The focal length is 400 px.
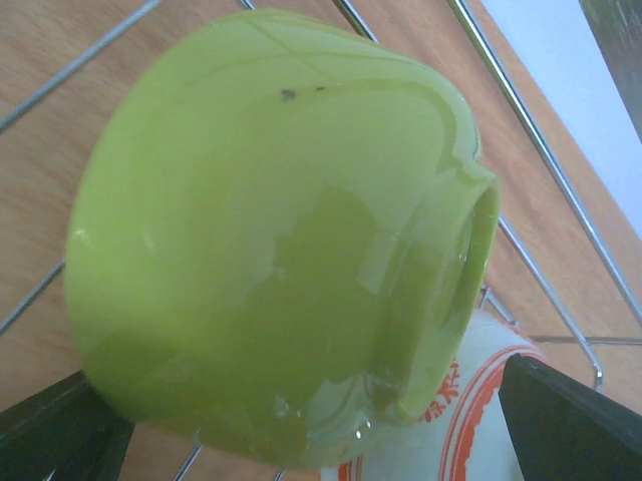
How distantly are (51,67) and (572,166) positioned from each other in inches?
13.13

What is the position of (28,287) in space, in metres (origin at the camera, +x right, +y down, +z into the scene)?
(-0.084, 0.014, 0.113)

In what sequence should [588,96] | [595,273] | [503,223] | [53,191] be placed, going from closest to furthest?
[53,191] → [503,223] → [588,96] → [595,273]

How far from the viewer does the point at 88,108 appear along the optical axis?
123 mm

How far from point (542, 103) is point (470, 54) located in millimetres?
84

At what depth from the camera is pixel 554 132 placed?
0.290 m

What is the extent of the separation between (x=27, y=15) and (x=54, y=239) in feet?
0.219

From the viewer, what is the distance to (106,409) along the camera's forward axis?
77mm

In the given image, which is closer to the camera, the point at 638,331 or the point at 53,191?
the point at 53,191

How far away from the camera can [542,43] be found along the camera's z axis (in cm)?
25.1

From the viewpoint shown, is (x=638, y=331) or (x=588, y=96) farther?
(x=638, y=331)

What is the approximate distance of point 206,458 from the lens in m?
0.138

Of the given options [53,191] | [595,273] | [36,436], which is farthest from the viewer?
[595,273]

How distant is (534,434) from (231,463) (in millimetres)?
108

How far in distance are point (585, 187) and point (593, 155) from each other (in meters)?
0.026

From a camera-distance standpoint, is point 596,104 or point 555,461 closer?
point 555,461

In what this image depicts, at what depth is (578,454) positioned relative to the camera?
2.70 inches

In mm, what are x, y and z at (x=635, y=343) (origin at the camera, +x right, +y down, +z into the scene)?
(291, 97, 358)

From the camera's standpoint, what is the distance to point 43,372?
114 mm

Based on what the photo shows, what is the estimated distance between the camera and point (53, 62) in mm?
118

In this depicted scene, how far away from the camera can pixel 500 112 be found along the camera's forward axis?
0.250m

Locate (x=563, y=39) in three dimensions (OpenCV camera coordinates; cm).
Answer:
(15.3, -12.4, 24.4)

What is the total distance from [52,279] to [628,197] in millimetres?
413
